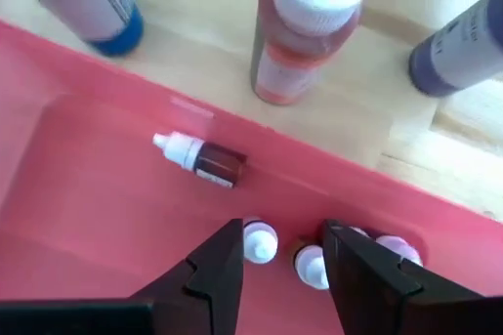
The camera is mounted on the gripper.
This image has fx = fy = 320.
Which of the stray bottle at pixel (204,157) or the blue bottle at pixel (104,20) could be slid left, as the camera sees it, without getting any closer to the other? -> the blue bottle
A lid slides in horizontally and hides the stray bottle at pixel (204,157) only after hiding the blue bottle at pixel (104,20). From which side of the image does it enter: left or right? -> left
